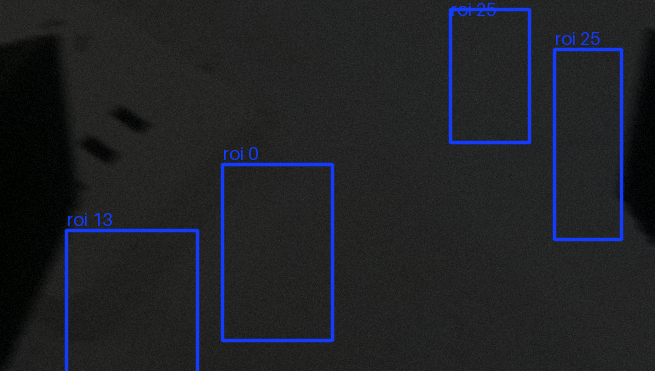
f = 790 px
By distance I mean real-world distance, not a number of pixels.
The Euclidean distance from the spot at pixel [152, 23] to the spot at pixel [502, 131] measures 13.8 cm.
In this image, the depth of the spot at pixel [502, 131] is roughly 28.4 cm.
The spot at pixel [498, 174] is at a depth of 27.4 cm.
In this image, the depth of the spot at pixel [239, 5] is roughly 30.5 cm.
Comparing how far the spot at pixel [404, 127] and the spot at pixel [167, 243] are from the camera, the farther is the spot at pixel [404, 127].
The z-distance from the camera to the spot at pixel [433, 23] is 30.8 cm.
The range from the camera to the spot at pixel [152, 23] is 29.7 cm.
